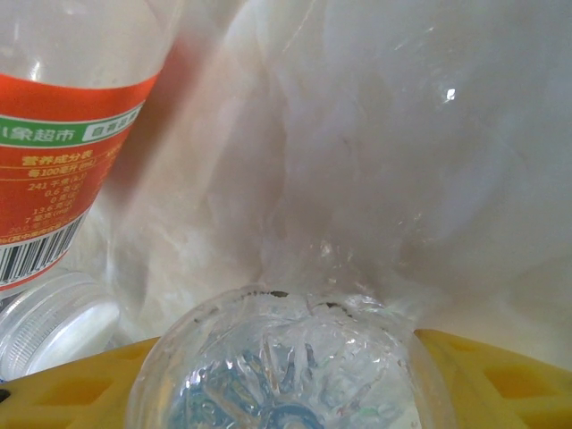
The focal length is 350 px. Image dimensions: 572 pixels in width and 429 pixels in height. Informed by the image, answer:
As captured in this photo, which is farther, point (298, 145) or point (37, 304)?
point (37, 304)

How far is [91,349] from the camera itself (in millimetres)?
131

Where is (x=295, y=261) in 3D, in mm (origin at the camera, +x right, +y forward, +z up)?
(3, 101, -12)

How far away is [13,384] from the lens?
6.6 cm

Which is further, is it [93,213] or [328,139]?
[93,213]

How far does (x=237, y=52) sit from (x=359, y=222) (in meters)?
0.049

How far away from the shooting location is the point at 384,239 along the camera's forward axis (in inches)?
3.32

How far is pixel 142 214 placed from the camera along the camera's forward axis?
125mm

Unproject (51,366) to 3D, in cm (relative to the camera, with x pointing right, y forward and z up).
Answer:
(-7.9, 11.7, -5.0)

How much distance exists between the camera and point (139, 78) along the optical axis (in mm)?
65

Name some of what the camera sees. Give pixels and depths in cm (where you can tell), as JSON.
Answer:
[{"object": "clear blue-labelled bottle", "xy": [286, 375]}, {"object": "orange-labelled bottle", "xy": [63, 161], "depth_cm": 6.7}, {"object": "white cap", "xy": [53, 322], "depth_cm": 11.3}]

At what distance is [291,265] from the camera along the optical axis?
0.103 metres

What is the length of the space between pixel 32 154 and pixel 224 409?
2.47 inches

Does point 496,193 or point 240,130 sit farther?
point 240,130

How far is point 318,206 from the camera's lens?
8.9 centimetres

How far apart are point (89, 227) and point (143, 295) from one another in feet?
0.120

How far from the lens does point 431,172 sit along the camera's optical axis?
7.2 cm

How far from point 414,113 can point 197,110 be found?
0.179 ft
